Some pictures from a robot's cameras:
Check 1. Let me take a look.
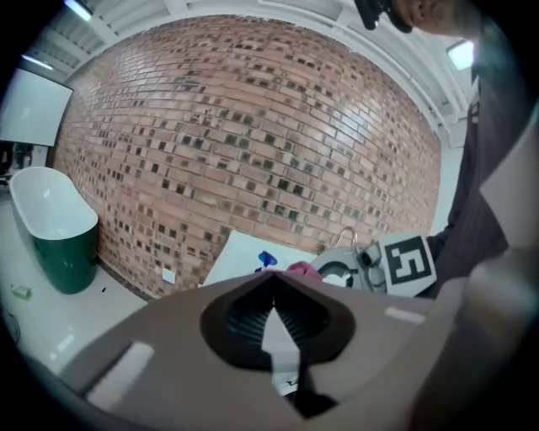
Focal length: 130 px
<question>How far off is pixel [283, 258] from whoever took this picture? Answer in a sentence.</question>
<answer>I'd estimate 591 millimetres.</answer>
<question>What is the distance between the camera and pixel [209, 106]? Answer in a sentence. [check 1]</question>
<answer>Its depth is about 495 millimetres.</answer>
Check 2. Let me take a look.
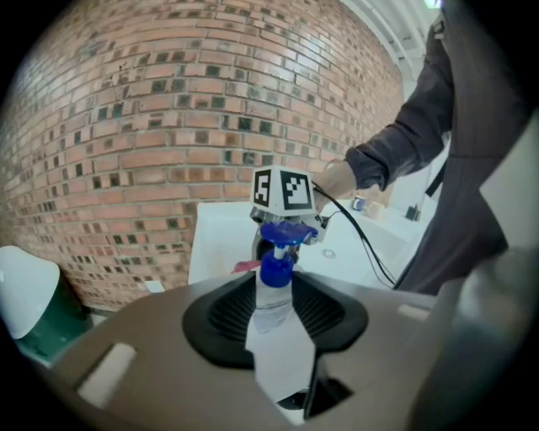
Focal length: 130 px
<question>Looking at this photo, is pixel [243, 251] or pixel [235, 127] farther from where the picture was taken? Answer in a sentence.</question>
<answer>I think pixel [235, 127].</answer>
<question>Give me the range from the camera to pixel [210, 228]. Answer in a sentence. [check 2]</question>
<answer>I'd estimate 369 millimetres.</answer>
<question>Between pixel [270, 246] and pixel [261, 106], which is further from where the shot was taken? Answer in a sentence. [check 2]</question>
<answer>Pixel [261, 106] is deeper.</answer>
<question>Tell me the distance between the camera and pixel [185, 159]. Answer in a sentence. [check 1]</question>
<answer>Pixel [185, 159] sits about 531 millimetres away.</answer>
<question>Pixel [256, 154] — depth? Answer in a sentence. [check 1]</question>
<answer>That's 562 millimetres.</answer>
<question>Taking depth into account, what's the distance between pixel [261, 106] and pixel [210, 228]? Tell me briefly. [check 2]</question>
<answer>Straight line: 464 millimetres.</answer>
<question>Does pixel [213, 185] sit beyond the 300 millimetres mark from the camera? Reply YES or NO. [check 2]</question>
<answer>YES</answer>
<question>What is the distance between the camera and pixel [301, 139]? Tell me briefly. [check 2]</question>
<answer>Roughly 497 millimetres from the viewpoint.</answer>
